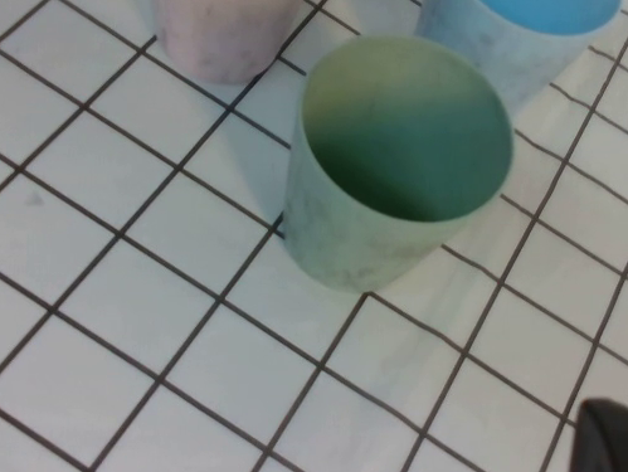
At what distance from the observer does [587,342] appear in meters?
0.341

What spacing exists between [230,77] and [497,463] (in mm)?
206

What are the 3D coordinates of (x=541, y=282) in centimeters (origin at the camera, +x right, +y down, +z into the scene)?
(10.5, 2.1, 35.0)

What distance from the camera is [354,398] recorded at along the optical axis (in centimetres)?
30.5

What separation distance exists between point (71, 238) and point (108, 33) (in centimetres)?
10.6

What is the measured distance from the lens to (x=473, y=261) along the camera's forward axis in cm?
34.7

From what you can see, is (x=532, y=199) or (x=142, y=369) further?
(x=532, y=199)

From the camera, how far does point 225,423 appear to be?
11.40 inches

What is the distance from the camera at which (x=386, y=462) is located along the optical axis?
297mm

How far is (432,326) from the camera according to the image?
327 millimetres

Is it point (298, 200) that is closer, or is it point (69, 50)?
point (298, 200)

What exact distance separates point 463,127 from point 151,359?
14.9 centimetres

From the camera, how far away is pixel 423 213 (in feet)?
1.097

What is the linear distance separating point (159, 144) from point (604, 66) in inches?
9.75

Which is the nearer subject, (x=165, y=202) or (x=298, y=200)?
(x=298, y=200)

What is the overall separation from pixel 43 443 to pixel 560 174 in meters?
0.265

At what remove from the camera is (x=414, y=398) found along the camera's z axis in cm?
31.1

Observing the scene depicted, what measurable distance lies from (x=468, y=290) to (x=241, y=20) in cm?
15.1

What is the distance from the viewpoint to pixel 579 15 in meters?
0.334

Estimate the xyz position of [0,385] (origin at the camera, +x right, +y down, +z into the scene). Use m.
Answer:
(-0.113, 0.054, 0.279)

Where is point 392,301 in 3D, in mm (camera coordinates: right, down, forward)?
(34, 28, 328)
